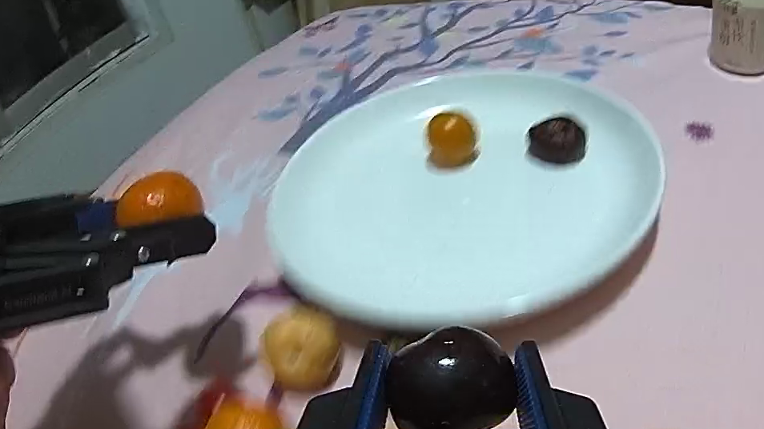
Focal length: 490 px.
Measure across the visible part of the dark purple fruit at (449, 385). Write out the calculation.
Physical size ≈ 3.1 cm
Opposite edges: (394, 420), (503, 352)
Size in pixels = √((503 − 394)² + (420 − 352)²) = 128 px
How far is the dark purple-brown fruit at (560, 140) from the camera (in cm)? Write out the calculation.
Physical size ≈ 4.1 cm
Opposite edges: (528, 140), (586, 140)
Size in pixels = 586 − 528 = 58 px
Depth = focal length × physical size ÷ size in pixels = 490 × 4.1 ÷ 58 = 34.6 cm
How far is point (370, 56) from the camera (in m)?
0.567
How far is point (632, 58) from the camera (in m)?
0.462
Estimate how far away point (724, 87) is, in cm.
40.2
